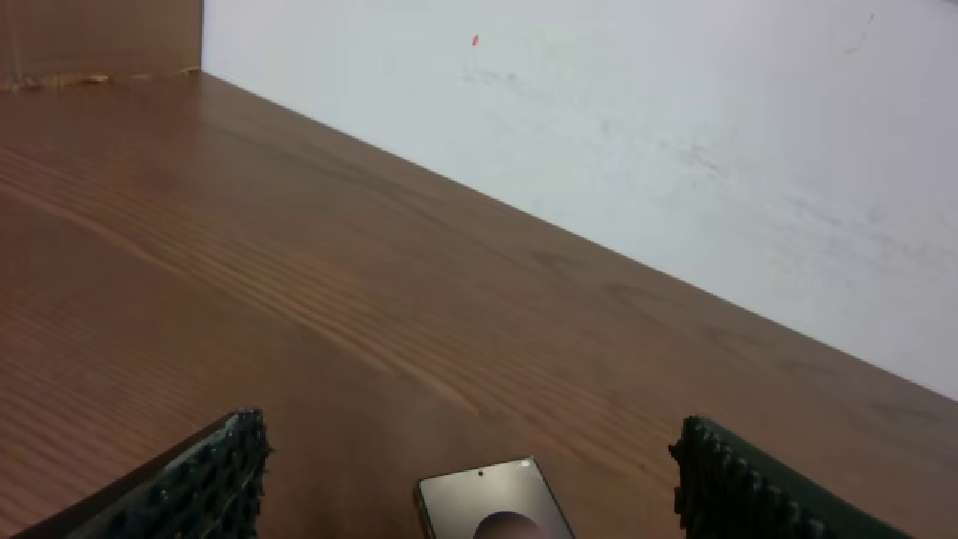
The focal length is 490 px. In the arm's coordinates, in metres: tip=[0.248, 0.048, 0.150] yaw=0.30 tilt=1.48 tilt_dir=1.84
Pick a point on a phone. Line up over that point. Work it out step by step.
Phone: at (490, 502)
Going straight down, the gripper lands: below the image
Gap right in the image ≈ 0.057 m
Gap up in the image ≈ 0.091 m
Image right, in the arm's axes = (cos(yaw), sin(yaw)) = (cos(0.30), sin(0.30)) = (0.955, 0.296)
Image up, in the arm's axes = (-sin(yaw), cos(yaw)) = (-0.296, 0.955)
Move = gap right × image right + gap up × image up = 0.057 × (0.955, 0.296) + 0.091 × (-0.296, 0.955) = (0.027, 0.104) m
Target = tip + move = (0.248, 0.048) + (0.027, 0.104) = (0.275, 0.152) m
Distance to move = √(0.027² + 0.104²) = 0.107 m
Already lined up (within 0.02 m)? 0.107 ≥ 0.02, so no
